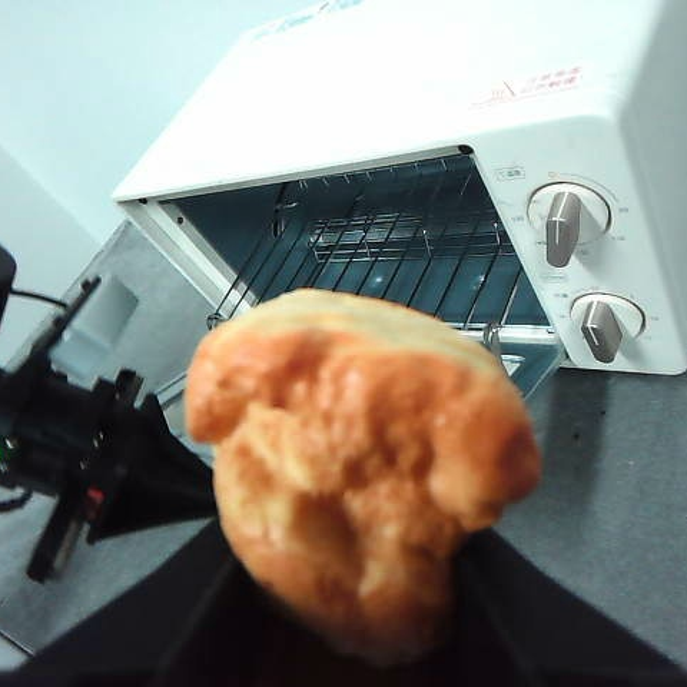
The distance from the camera to the open oven at x=517, y=100 comes out to 280 millimeters.
The depth of the golden-orange bread at x=352, y=465 is 80 millimeters.
From the open oven at x=517, y=100 to the golden-orange bread at x=352, y=465 it is 244 millimeters.
The golden-orange bread at x=352, y=465 is roughly 43 millimeters across.
